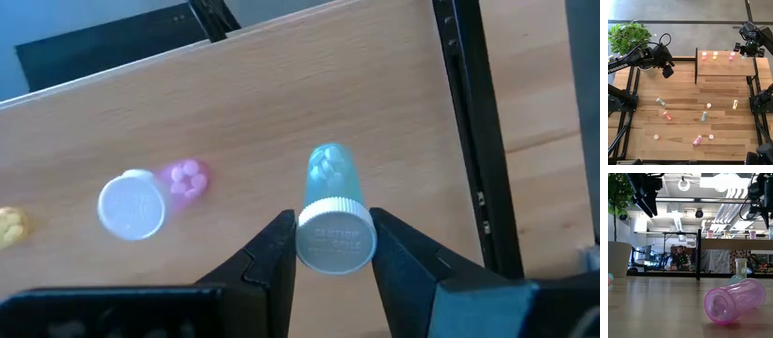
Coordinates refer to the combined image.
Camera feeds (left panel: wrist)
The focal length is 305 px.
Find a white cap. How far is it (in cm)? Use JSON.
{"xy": [335, 225], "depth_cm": 9.4}
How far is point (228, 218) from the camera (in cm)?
18.4
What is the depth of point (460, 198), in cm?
18.1
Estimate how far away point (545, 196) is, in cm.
33.1
